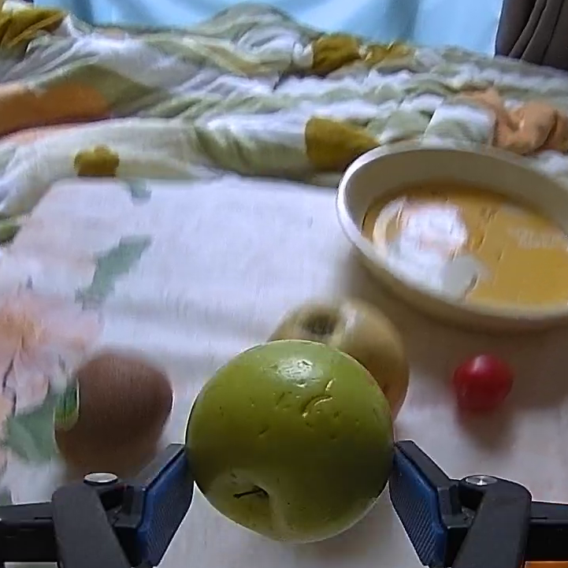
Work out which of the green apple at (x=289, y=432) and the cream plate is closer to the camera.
the green apple
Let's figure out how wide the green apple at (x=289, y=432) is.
47 mm
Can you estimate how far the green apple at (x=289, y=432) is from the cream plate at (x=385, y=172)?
332 mm
